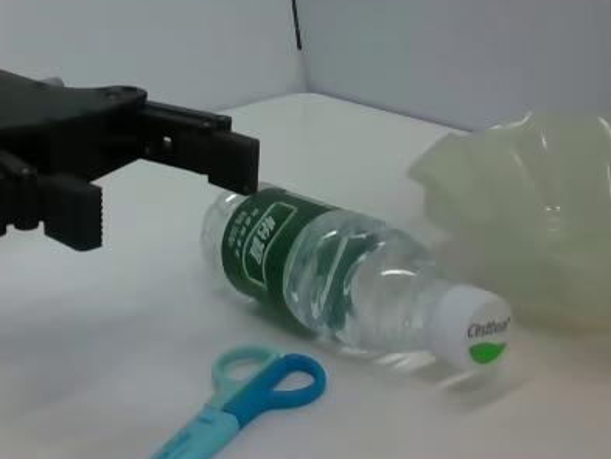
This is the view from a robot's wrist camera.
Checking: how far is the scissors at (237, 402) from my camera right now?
395 mm
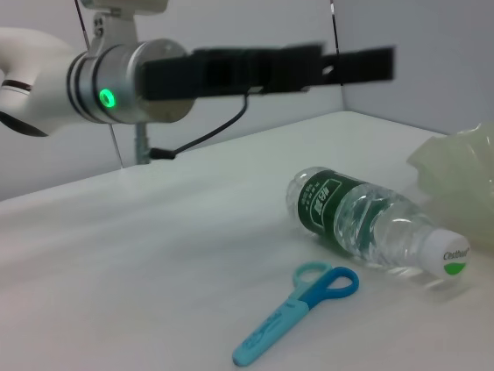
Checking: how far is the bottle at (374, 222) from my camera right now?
400 mm
